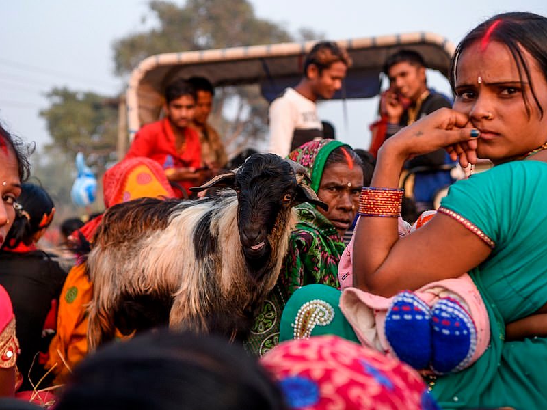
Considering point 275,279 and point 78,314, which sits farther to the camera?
point 78,314

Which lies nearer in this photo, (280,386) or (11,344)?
(280,386)

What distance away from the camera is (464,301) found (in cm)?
180

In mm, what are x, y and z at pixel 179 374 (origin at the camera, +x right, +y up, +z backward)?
(-157, -283, -995)

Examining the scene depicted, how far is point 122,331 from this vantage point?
4.52 m

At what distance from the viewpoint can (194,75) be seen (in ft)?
27.8

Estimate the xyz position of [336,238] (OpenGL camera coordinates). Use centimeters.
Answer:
(44, -23, -413)

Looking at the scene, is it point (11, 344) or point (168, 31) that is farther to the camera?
point (168, 31)

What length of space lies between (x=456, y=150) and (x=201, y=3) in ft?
115

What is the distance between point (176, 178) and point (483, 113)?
14.5ft

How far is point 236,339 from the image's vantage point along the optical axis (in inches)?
147

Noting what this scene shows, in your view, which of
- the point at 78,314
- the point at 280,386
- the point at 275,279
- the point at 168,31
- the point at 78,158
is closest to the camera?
the point at 280,386

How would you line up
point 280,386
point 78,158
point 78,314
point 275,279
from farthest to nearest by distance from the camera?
point 78,158
point 78,314
point 275,279
point 280,386

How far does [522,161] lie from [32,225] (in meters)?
3.74

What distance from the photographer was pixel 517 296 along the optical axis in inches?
73.9

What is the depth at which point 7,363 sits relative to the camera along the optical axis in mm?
2289

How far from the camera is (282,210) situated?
3725mm

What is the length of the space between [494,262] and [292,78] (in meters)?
7.08

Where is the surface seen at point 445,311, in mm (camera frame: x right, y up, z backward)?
(499, -308, -1737)

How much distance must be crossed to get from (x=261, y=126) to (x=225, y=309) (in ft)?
102

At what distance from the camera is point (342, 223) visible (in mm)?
4433

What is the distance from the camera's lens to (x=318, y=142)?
4600 millimetres

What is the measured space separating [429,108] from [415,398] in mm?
5629
